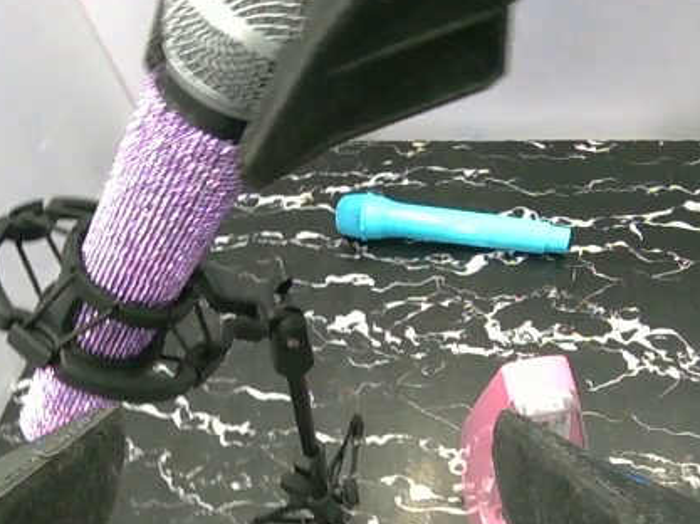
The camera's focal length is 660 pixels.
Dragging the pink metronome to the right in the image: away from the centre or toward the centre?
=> away from the centre
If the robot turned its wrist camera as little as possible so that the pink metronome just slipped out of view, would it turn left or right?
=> left
